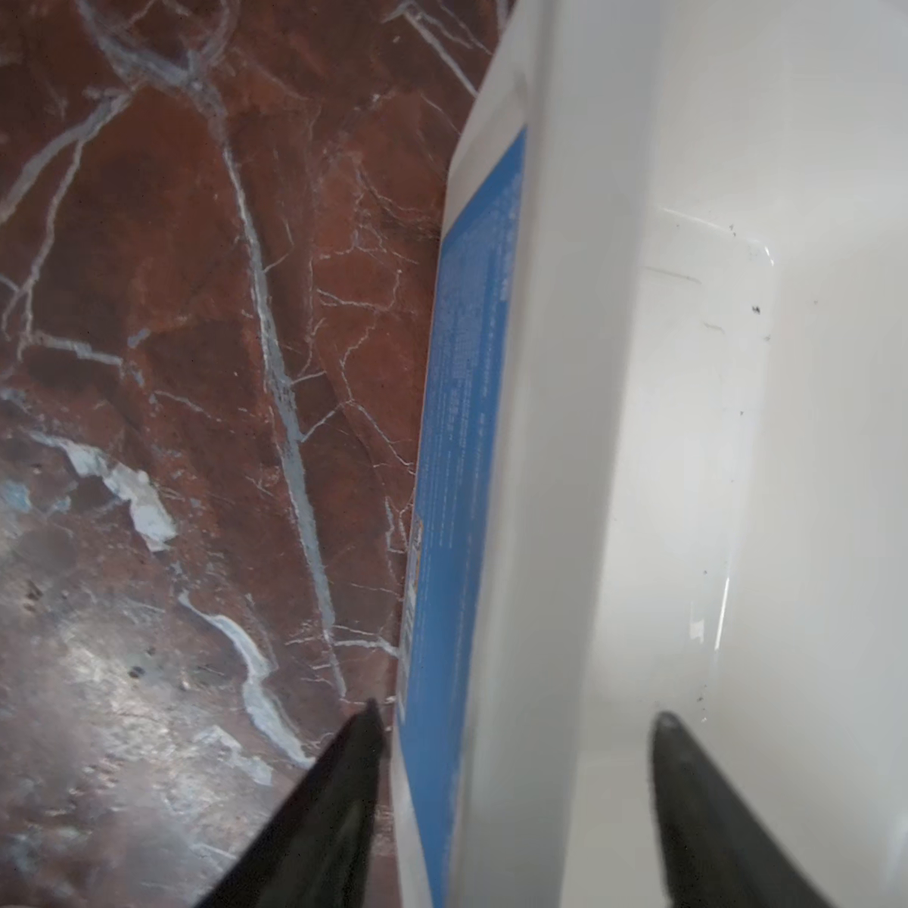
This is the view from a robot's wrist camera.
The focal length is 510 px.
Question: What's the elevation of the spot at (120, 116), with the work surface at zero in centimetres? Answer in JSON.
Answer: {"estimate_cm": 0}

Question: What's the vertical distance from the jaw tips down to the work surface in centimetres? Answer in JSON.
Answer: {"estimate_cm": 14}

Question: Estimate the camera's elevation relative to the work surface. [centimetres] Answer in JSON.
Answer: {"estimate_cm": 22}

